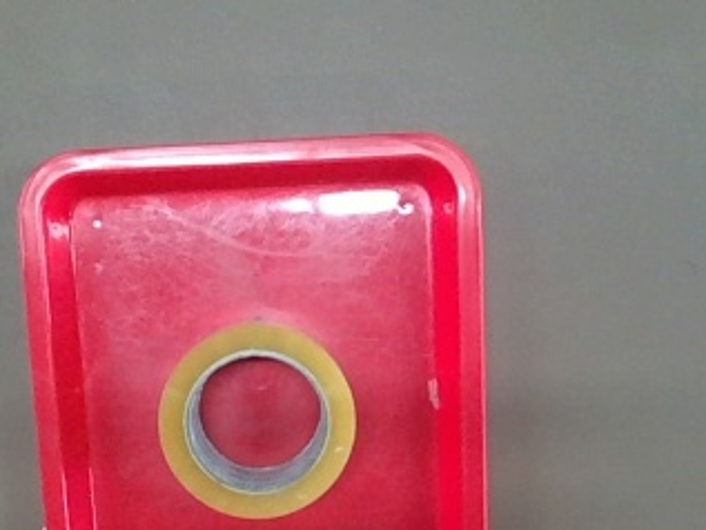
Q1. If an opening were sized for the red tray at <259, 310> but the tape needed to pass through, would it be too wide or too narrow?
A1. too wide

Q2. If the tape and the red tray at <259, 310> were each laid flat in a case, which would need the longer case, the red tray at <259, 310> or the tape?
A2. the red tray

